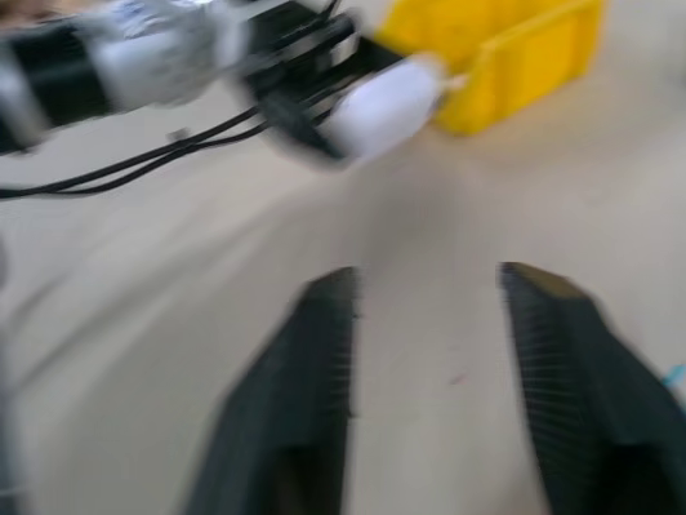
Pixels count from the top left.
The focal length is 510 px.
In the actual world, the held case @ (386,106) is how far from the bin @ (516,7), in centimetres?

32 cm.

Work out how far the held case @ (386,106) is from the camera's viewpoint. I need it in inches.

9 in.

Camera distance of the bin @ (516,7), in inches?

19 in.

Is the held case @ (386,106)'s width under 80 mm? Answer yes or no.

Yes.

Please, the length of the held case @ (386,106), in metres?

0.06 m.

